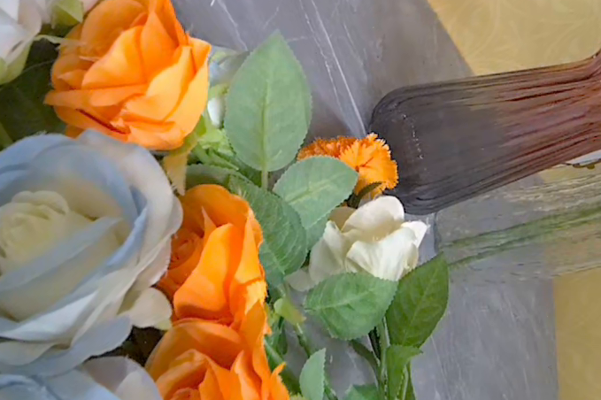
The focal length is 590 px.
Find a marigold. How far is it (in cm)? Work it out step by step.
Position in the image: (375, 153)
Opposite edges: (322, 139), (397, 177)
Size in pixels = √((397 - 322)² + (177 - 139)²) = 84 px
True size ≈ 5.5 cm
Distance = focal length · true size / size in pixels = 590 · 5.5 / 84 = 38.6 cm
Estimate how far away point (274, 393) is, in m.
0.22
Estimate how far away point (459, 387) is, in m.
0.55
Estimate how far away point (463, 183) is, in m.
0.47
